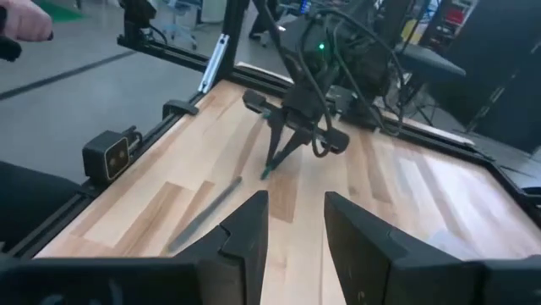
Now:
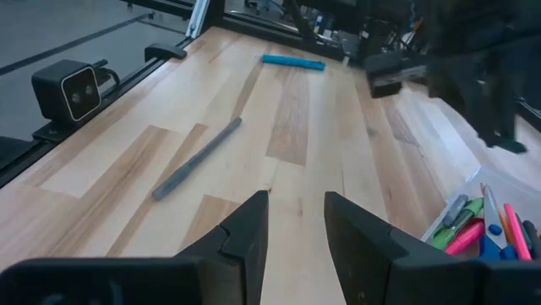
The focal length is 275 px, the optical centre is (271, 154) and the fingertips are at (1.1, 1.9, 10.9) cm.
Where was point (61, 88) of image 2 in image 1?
[104, 157]
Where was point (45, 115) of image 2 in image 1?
[86, 174]
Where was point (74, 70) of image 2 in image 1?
[114, 142]
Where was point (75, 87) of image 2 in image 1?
[113, 154]
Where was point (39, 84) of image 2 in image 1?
[88, 153]
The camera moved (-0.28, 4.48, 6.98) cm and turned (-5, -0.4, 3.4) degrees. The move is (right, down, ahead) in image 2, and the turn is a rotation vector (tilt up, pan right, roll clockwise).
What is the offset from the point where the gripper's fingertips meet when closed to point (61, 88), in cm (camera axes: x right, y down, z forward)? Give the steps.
In image 1: (104, 157)
Lens distortion: small
Without the rotation = (104, 157) rotated by (5, 0.4, -3.4) degrees = (106, 143)
Shift in y = 143 - 88 = 55 px
Pixels from centre = 143 - 154 = -11 px
Depth = (focal length * move down - pixels from centre * move ahead) / shift = (275 * 4.48 - (-11) * 6.98) / 55 = (1232 - (-76.78)) / 55 = 1308.78 / 55 = 23.8 cm
Right of the camera ~ -18.4 cm
Down from the camera ~ -5.8 cm
Offset = (right, down, depth) - fingertips = (-18.4, -5.8, 23.8) - (1.1, 1.9, 10.9) = (-19.5, -7.7, 12.9) cm
Would closing now pinch that exact spot? no
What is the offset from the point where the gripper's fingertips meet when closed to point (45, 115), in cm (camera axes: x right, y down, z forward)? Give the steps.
In image 1: (86, 174)
Lens distortion: small
Without the rotation = (86, 174) rotated by (5, 0.4, -3.4) degrees = (90, 161)
Shift in y = 161 - 115 = 46 px
Pixels from centre = 161 - 154 = 7 px
Depth = (focal length * move down - pixels from centre * move ahead) / shift = (275 * 4.48 - 7 * 6.98) / 46 = (1232 - 48.86) / 46 = 1183.14 / 46 = 25.7 cm
Right of the camera ~ -21.4 cm
Down from the camera ~ -3.7 cm
Offset = (right, down, depth) - fingertips = (-21.4, -3.7, 25.7) - (1.1, 1.9, 10.9) = (-22.5, -5.6, 14.8) cm
Would closing now pinch that exact spot? no
